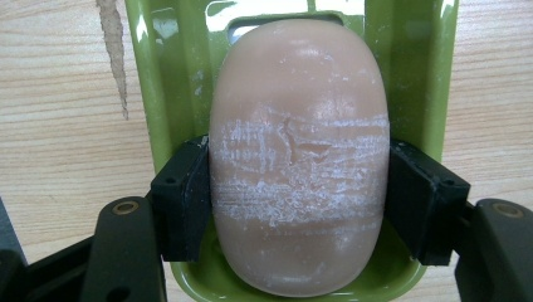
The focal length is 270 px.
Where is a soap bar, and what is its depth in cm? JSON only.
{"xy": [298, 127], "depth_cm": 7.0}
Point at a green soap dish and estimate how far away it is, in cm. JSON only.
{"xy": [185, 32], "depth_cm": 10.3}
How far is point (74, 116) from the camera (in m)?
0.121
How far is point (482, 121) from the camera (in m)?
0.118
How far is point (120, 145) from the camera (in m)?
0.124
